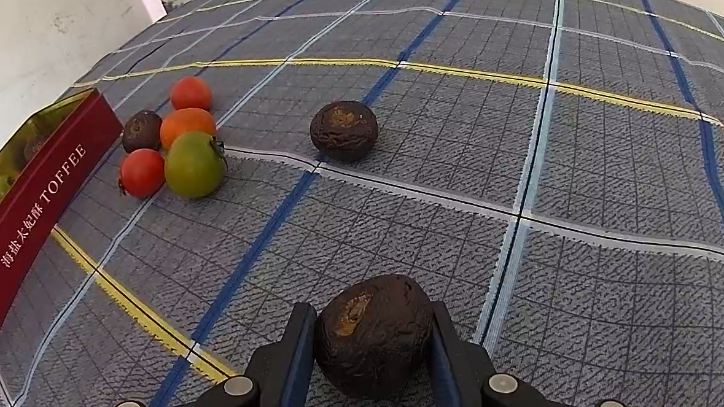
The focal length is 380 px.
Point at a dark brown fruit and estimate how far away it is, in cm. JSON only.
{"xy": [372, 330], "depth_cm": 10.0}
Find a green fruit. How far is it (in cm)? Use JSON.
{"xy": [194, 158], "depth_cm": 18.0}
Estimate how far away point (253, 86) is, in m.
0.277
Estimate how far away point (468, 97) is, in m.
0.211
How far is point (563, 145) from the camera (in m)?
0.171
